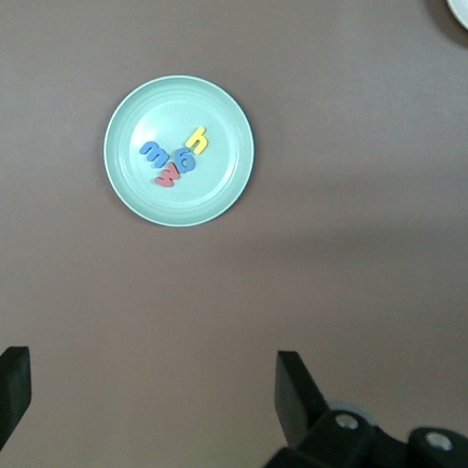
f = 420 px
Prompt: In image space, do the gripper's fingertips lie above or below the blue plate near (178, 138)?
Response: below

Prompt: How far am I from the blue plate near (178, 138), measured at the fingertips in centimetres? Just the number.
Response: 44.1

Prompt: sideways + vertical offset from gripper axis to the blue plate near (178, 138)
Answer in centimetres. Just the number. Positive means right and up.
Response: (0.7, 12.9)

